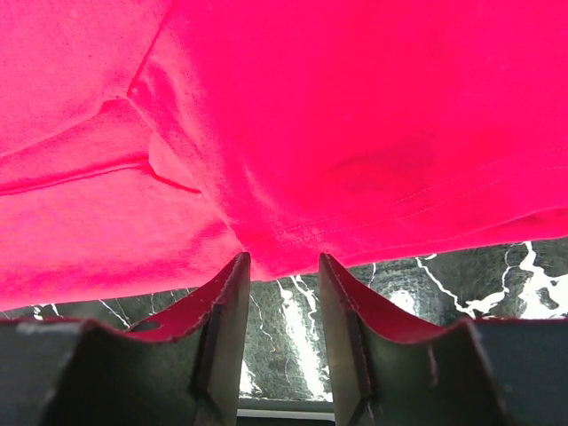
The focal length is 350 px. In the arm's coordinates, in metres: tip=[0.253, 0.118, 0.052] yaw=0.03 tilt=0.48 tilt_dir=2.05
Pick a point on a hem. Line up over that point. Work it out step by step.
Hem: pixel (373, 222)
Spot straight below the gripper: (297, 229)
Gap right in the image ≈ 0.037 m
Gap up in the image ≈ 0.008 m
Image right, in the arm's axes = (cos(yaw), sin(yaw)) = (cos(0.03), sin(0.03)) = (1.000, 0.030)
Image up, in the arm's axes = (-sin(yaw), cos(yaw)) = (-0.030, 1.000)
Move = gap right · image right + gap up · image up = 0.037 · (1.000, 0.030) + 0.008 · (-0.030, 1.000) = (0.037, 0.009) m
Target = tip + move = (0.253, 0.118) + (0.037, 0.009) = (0.290, 0.127) m
Length of the move = √(0.037² + 0.009²) = 0.038 m
Already lined up (within 0.02 m)? 0.038 ≥ 0.02, so no
